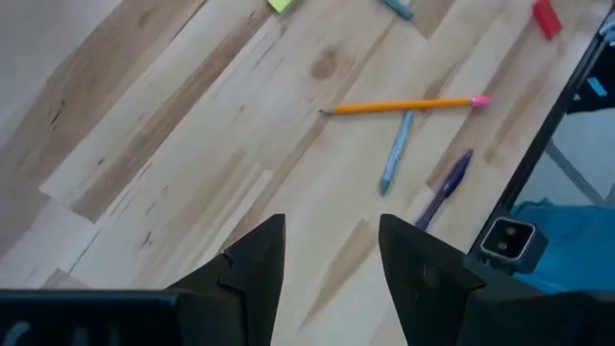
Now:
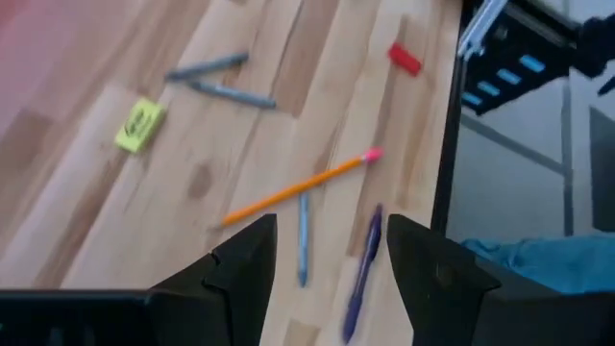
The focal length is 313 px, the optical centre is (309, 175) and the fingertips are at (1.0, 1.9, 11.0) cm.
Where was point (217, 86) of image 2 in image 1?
out of view
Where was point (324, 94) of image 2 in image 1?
[458, 24]
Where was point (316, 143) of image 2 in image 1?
[436, 69]
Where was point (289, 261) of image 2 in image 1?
[377, 168]
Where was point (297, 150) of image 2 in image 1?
[416, 69]
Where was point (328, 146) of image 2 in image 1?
[444, 76]
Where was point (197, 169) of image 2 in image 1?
[323, 53]
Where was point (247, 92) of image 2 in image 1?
out of view
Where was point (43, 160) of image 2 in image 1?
out of view
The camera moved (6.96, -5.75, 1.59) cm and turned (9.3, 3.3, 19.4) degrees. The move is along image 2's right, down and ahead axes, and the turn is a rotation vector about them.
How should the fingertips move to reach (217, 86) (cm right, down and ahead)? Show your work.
Match in image 1: out of view, so can't triangulate
Depth by eye ≈ 30.4 cm
Right of the camera = (x - centre x) * depth / focal length = (217 - 309) * 30.4 / 313 = -8.9 cm
Down from the camera = (y - centre y) * depth / focal length = (86 - 175) * 30.4 / 313 = -8.6 cm
From the fingertips = (right, down, depth) - fingertips = (-8.9, -8.6, 30.4) - (1.0, 1.9, 11.0) = (-9.9, -10.5, 19.4) cm
Between the fingers? no
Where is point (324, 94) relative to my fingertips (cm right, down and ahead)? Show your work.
Match in image 1: (458, 24)
Lens distortion: small
Corrected for the turn = (458, 24) rotated by (-9.3, -3.3, -19.4) degrees = (382, 51)
Shift in x = 382 - 324 = 58 px
Pixels from centre = 382 - 309 = 73 px
Depth = (focal length * move right - pixels from centre * move ahead) / shift = (313 * 6.96 - 73 * 1.59) / 58 = (2178.48 - 116.07) / 58 = 2062.41 / 58 = 35.6 cm
Right of the camera = (x - centre x) * depth / focal length = (324 - 309) * 35.6 / 313 = 1.7 cm
Down from the camera = (y - centre y) * depth / focal length = (94 - 175) * 35.6 / 313 = -9.2 cm
From the fingertips = (right, down, depth) - fingertips = (1.7, -9.2, 35.6) - (1.0, 1.9, 11.0) = (0.7, -11.1, 24.6) cm
Between the fingers? no
